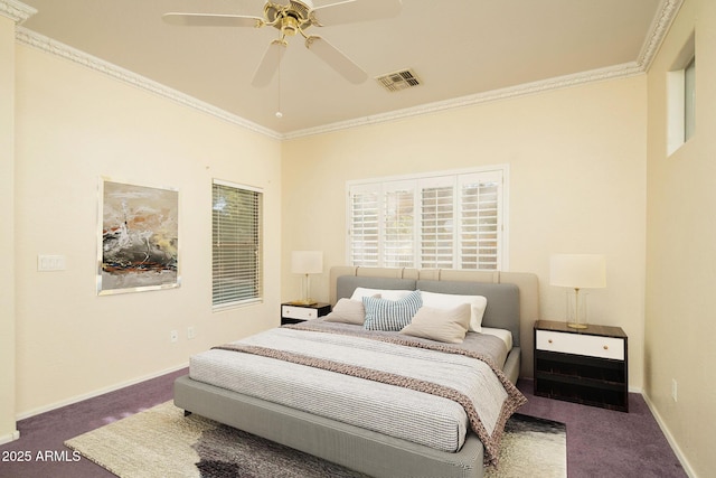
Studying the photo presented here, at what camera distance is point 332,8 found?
1.80 m

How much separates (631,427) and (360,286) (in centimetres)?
280

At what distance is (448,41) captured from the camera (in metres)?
2.99

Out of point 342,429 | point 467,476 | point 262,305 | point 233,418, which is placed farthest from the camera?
point 262,305

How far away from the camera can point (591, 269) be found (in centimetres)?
314

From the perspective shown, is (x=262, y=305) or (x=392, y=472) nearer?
(x=392, y=472)

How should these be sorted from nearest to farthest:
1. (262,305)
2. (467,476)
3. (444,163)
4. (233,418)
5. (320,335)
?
(467,476), (233,418), (320,335), (444,163), (262,305)

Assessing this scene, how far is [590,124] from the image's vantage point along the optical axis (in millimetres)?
3557

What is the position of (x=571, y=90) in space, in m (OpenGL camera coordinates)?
(2.12, 1.48, -3.63)

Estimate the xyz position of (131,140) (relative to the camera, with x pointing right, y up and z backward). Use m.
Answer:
(-2.24, 0.97, -3.61)

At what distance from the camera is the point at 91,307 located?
3.28m

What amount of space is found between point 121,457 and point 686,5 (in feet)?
15.3

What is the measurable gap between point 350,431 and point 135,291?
2.75 meters

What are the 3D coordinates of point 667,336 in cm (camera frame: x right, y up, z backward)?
(228, -72, -269)

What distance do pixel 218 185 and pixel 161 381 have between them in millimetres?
2288

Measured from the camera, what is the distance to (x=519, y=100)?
3869mm

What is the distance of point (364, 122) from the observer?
4.76m

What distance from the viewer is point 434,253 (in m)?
4.25

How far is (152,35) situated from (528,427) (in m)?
4.19

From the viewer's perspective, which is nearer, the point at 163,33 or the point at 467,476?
the point at 467,476

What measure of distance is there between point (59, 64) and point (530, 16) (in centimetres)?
381

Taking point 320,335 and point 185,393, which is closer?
point 185,393

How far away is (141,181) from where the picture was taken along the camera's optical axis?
369 cm
